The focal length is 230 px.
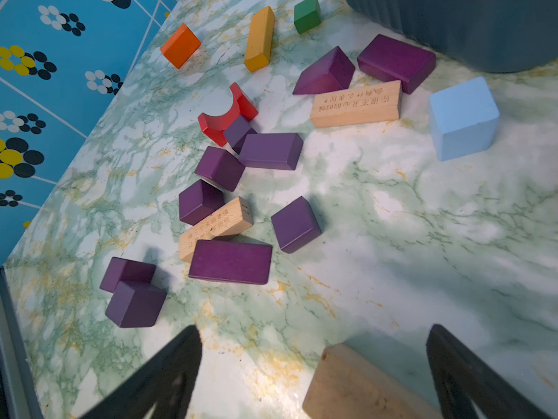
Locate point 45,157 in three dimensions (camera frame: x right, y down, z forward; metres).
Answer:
(-0.478, -0.102, 0.548)

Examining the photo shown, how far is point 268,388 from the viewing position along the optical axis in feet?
0.52

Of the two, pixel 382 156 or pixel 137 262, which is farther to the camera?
pixel 137 262

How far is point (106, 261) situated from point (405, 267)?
34.6 centimetres

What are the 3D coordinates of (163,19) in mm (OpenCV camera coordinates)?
(-283, -441, 611)

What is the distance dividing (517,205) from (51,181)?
0.76m

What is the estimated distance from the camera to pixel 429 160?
5.97 inches

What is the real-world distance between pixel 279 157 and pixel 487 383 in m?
0.18

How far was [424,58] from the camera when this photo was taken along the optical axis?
0.17 meters

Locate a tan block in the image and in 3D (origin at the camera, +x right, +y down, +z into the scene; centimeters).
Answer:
(354, 385), at (3.6, 7.7, 10.8)

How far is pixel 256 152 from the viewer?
22.5 cm

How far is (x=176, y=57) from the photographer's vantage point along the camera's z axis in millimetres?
420

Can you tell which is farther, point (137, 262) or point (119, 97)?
point (119, 97)

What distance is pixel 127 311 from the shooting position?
218mm

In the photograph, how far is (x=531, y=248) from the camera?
0.11m

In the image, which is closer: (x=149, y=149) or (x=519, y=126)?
(x=519, y=126)

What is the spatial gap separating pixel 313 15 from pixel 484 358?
1.069 feet

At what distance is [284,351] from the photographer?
0.528 feet
